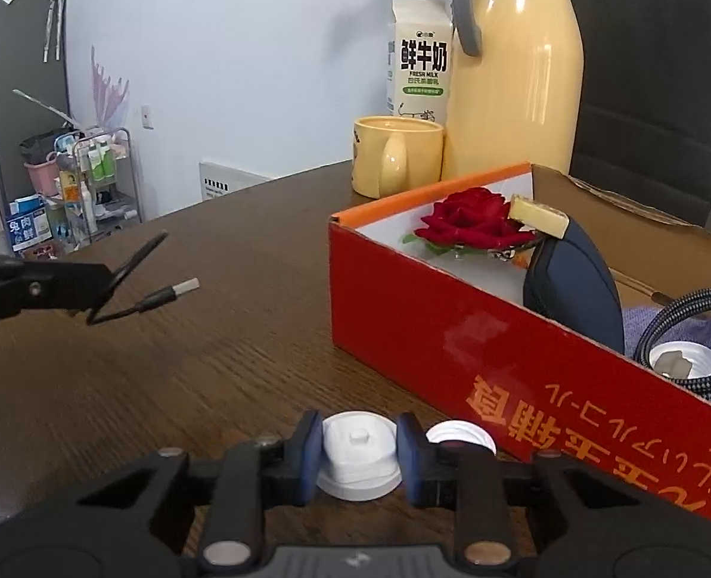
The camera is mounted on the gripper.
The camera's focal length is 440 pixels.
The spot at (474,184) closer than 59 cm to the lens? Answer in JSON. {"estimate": true}
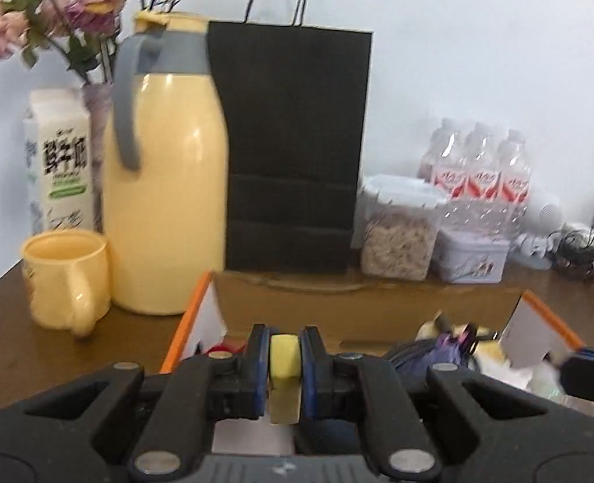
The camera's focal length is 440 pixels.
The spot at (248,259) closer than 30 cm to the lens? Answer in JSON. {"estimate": false}
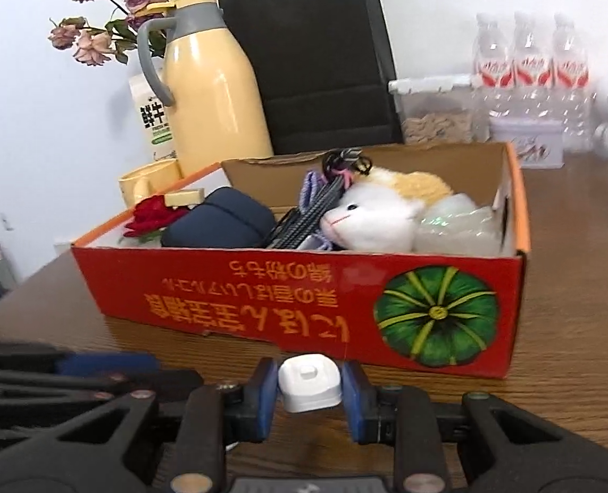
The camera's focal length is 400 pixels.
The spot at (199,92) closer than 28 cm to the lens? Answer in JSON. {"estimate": false}
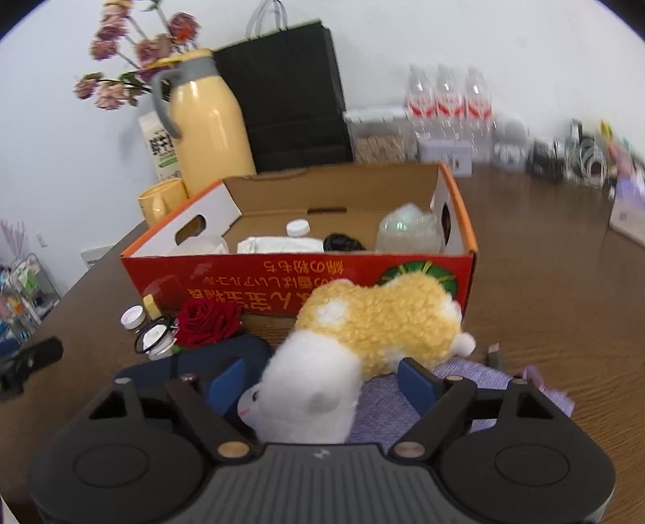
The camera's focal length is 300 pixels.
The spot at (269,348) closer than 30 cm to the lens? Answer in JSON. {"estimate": true}
